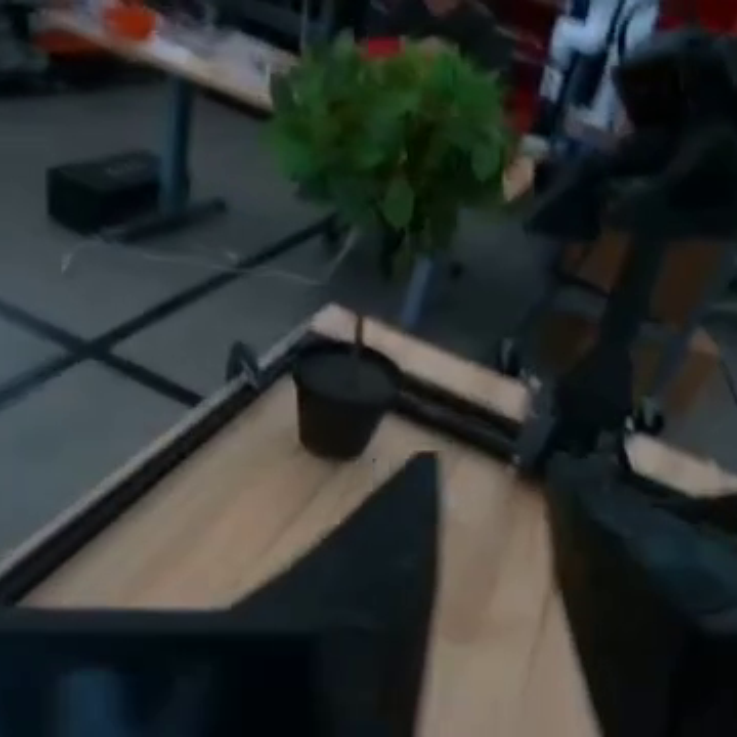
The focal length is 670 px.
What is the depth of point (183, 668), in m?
0.035
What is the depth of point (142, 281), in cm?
264.7
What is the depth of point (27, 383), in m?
1.961
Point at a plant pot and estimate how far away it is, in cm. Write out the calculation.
Location: (344, 379)
Endpoints: (345, 342), (345, 459)
Apparent size = 459 − 342 = 117 px
Real size ≈ 13.3 cm
Depth = focal length × real size ÷ apparent size = 670 × 13.3 ÷ 117 = 76.2 cm
